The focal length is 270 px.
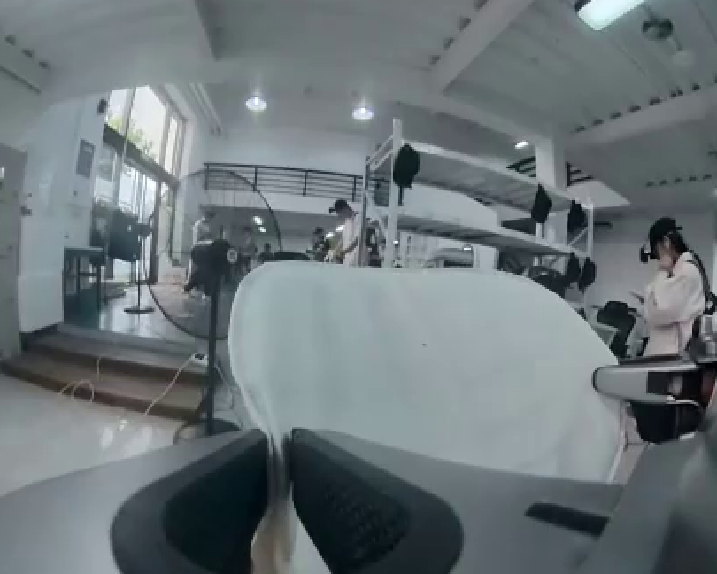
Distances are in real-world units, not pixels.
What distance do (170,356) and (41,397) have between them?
1169mm

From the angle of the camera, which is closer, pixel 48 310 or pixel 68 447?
pixel 68 447

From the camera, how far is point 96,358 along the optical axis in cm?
156.4

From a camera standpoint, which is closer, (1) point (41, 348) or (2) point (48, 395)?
(2) point (48, 395)

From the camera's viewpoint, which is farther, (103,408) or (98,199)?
(98,199)

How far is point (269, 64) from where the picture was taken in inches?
80.32

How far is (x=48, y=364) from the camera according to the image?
1300 millimetres

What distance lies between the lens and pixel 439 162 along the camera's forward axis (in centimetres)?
204.3

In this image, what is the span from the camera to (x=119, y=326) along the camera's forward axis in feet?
7.158

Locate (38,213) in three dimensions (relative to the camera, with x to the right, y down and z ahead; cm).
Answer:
(-325.9, -86.3, 149.8)

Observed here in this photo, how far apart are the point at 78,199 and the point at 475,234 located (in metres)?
4.895

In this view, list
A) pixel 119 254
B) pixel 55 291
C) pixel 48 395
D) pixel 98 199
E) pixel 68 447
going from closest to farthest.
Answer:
pixel 68 447 < pixel 48 395 < pixel 55 291 < pixel 98 199 < pixel 119 254

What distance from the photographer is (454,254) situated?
2308mm

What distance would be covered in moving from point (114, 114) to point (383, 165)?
4.956m

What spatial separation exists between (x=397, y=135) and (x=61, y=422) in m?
3.036

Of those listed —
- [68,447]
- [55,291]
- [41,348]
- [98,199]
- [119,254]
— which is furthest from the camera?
[119,254]

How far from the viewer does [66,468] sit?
0.697 meters

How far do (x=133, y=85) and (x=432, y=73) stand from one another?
119.20 inches

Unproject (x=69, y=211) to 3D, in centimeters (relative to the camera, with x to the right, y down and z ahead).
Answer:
(-377.3, -111.6, 222.7)

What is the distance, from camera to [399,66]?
2.359 metres

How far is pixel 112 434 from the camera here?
107.9 cm

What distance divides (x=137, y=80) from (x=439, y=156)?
9.609ft

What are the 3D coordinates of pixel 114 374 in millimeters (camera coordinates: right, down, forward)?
(-1966, 747, 1557)
